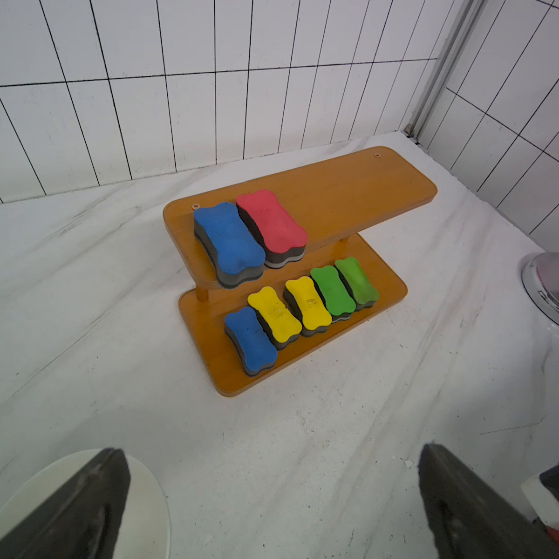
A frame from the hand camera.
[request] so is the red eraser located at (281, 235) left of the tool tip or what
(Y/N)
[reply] N
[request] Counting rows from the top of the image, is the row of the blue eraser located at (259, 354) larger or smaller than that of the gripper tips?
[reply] smaller
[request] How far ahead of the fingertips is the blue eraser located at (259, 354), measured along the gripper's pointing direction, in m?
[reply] 0.202 metres
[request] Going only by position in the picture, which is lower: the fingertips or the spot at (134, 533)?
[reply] the spot at (134, 533)
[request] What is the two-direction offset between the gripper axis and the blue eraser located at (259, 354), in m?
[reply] left by 0.005 metres, down by 0.127 metres
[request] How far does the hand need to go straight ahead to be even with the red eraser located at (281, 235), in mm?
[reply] 174 millimetres
